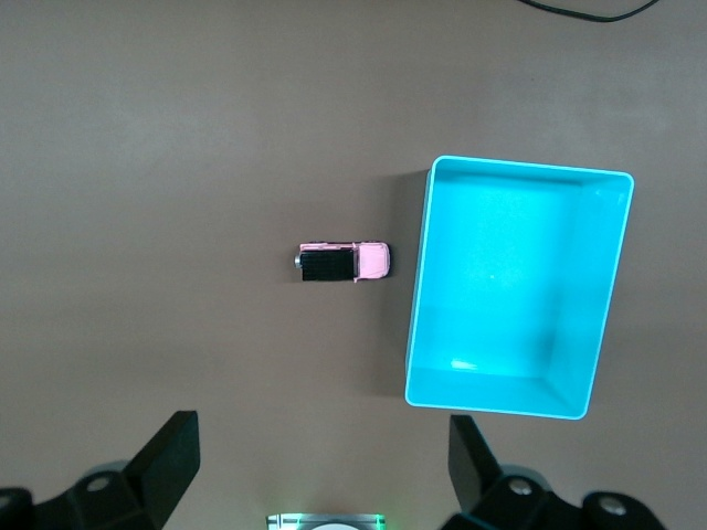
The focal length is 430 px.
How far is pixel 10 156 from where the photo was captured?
0.586m

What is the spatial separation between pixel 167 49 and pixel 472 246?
48.8cm

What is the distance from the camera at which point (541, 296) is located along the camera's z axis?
0.607 meters

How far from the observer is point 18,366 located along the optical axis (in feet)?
2.103

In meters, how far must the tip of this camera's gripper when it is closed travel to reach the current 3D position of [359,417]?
0.513

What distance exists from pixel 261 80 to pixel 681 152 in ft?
1.874

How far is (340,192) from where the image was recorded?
59.0 cm

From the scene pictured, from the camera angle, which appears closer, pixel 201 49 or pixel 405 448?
pixel 201 49

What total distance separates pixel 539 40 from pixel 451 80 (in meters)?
0.123

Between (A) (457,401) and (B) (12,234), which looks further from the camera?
(B) (12,234)

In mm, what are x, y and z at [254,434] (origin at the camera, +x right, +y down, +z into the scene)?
(-157, 258, 656)

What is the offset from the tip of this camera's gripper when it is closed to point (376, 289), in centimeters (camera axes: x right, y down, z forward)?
(3.9, -2.7, 45.0)

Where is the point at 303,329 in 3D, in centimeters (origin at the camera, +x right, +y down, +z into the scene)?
(-7.8, 9.2, 62.5)

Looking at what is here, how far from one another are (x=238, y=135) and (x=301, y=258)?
0.618ft

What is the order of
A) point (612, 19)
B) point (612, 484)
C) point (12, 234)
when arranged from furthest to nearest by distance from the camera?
point (612, 484) > point (12, 234) > point (612, 19)

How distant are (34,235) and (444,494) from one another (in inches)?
28.48

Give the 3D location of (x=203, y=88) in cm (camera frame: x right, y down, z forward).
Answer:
(-20.3, -23.7, 56.6)

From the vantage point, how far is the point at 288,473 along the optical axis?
666 millimetres

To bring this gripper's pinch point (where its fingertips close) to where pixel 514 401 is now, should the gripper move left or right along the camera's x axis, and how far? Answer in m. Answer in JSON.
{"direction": "right", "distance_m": 0.218}

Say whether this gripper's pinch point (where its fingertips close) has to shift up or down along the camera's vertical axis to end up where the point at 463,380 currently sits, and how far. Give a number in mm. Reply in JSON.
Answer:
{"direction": "down", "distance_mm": 103}

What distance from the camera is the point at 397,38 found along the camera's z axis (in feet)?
1.810

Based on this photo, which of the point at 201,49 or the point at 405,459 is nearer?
the point at 201,49

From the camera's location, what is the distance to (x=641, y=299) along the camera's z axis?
0.606m

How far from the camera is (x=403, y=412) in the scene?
0.645m

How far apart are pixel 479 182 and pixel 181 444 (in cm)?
53.0

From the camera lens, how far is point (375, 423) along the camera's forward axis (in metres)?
0.649

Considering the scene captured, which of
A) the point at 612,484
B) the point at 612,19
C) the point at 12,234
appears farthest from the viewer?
the point at 612,484
